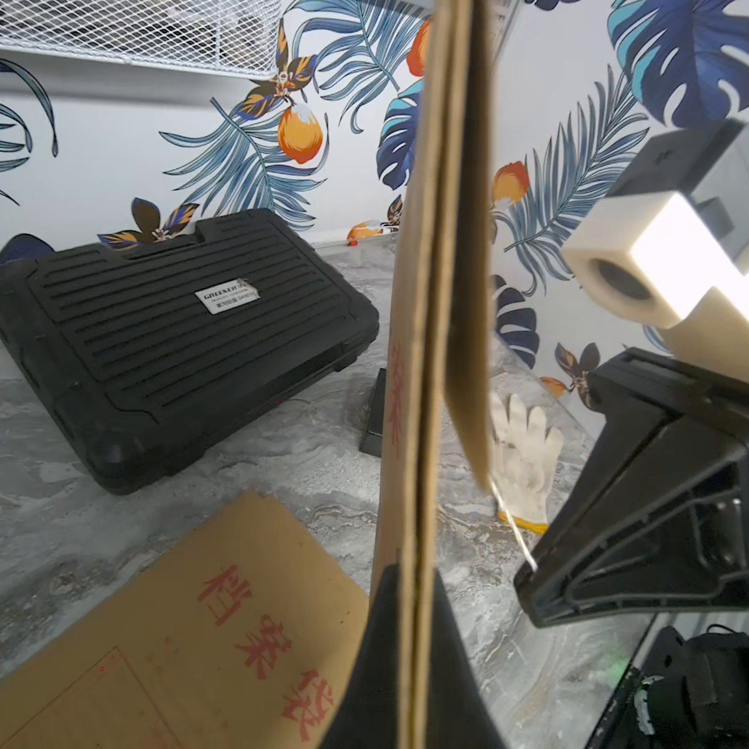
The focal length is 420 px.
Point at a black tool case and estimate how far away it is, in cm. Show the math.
Position in the image: (176, 338)
Opposite edges: (38, 398), (298, 235)
Span in the image = sqrt((298 - 38)^2 + (398 - 235)^2) = 307 px
True span ≈ 36.1 cm
Depth = focal length * true span / span in the image = 420 * 36.1 / 307 = 49.4 cm
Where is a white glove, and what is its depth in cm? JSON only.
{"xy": [523, 447], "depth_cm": 62.1}
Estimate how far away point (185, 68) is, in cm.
35.9
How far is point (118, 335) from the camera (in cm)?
42.8
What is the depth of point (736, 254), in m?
0.114
